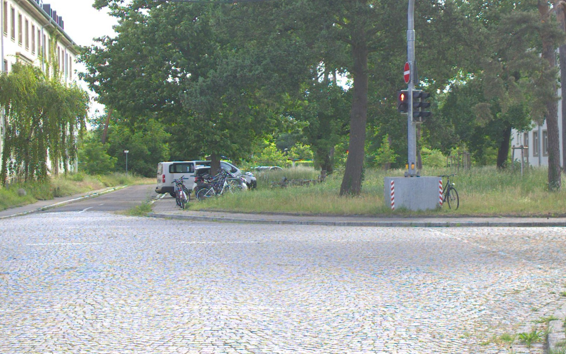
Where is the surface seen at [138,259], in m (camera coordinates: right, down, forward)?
(-2.27, 1.30, 19.06)

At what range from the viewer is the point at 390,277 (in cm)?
1616

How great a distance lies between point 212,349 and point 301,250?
11022 mm

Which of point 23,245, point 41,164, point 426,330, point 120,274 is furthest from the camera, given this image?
point 41,164

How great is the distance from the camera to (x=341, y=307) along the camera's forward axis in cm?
1283

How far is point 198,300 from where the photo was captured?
13253 mm

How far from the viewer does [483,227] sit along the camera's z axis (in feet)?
93.0

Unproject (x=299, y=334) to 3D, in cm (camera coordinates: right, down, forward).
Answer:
(15, 139, 1076)

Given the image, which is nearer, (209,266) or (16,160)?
(209,266)

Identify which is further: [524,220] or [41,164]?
[41,164]

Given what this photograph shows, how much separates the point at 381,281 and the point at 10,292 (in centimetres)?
469

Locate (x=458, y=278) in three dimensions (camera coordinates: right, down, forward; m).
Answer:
(2.32, 1.34, 16.06)

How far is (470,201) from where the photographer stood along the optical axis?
38.5m

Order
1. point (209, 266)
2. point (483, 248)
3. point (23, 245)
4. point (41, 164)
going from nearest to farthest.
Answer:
point (209, 266) < point (483, 248) < point (23, 245) < point (41, 164)

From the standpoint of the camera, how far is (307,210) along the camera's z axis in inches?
1383

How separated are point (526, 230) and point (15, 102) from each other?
4084cm

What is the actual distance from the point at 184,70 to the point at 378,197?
13897 mm

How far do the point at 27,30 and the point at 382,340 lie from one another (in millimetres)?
66730

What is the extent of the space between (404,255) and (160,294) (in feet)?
23.1

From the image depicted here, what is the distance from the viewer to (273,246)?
881 inches

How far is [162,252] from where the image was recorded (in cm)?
2064

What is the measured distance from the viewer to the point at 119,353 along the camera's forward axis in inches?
380
